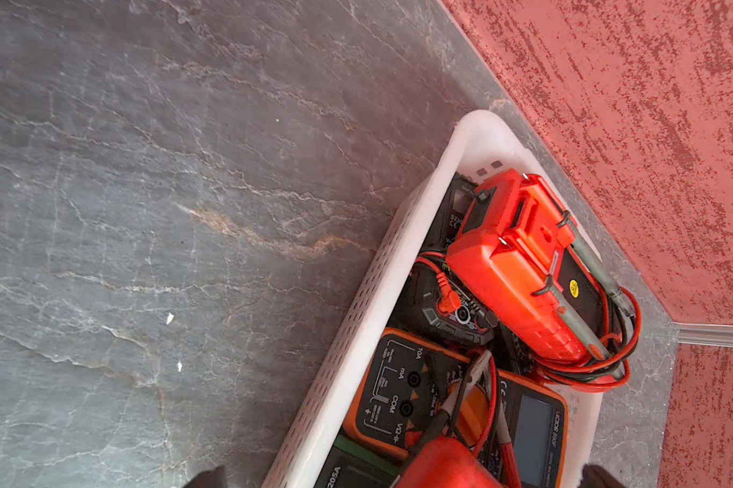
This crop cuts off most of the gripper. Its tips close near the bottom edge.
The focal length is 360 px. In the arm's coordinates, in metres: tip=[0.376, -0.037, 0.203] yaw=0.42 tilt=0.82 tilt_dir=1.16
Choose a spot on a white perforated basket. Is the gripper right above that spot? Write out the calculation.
White perforated basket: at (351, 345)
Going straight down, the gripper lands at: (226, 372)
Offset right in the image ≈ 0.037 m
Offset up in the image ≈ 0.023 m
Image right, in the arm's axes = (cos(yaw), sin(yaw)) = (cos(0.42), sin(0.42)) = (0.913, 0.408)
Image up, in the arm's axes = (-sin(yaw), cos(yaw)) = (-0.408, 0.913)
Move = offset right × image right + offset up × image up = 0.037 × (0.913, 0.408) + 0.023 × (-0.408, 0.913) = (0.024, 0.036) m
Goal = tip + move = (0.376, -0.037) + (0.024, 0.036) = (0.400, -0.001) m
Length of the move = √(0.024² + 0.036²) = 0.043 m
Lined up (within 0.02 m)? 0.043 ≥ 0.02, so no
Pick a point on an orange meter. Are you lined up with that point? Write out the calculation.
Orange meter: at (389, 387)
Going straight down, the gripper lands at: (226, 372)
Offset right in the image ≈ 0.085 m
Offset up in the image ≈ -0.010 m
Image right, in the arm's axes = (cos(yaw), sin(yaw)) = (cos(0.42), sin(0.42)) = (0.913, 0.408)
Image up, in the arm's axes = (-sin(yaw), cos(yaw)) = (-0.408, 0.913)
Move = offset right × image right + offset up × image up = 0.085 × (0.913, 0.408) + (-0.010) × (-0.408, 0.913) = (0.082, 0.026) m
Goal = tip + move = (0.376, -0.037) + (0.082, 0.026) = (0.458, -0.011) m
Length of the move = √(0.082² + 0.026²) = 0.086 m
Lined up (within 0.02 m)? 0.086 ≥ 0.02, so no
